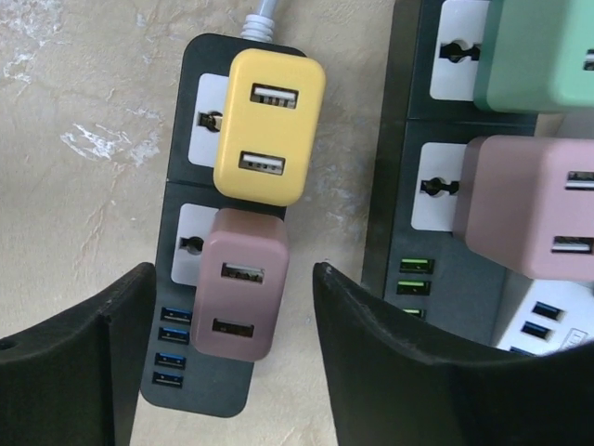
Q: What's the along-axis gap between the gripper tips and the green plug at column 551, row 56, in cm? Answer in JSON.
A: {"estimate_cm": 1.9}
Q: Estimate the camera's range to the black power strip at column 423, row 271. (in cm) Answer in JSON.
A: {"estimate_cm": 16.3}
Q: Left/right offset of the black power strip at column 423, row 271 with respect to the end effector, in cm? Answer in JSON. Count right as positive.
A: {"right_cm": 7.7}
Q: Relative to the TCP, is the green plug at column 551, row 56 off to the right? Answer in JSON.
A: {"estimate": true}
